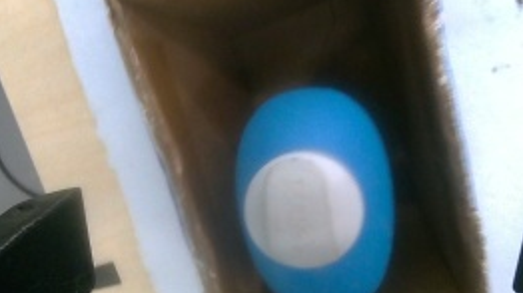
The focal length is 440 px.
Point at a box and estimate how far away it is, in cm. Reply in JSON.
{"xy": [354, 2], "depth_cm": 27.6}
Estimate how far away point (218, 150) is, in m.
0.202
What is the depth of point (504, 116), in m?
0.276
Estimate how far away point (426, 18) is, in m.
0.129
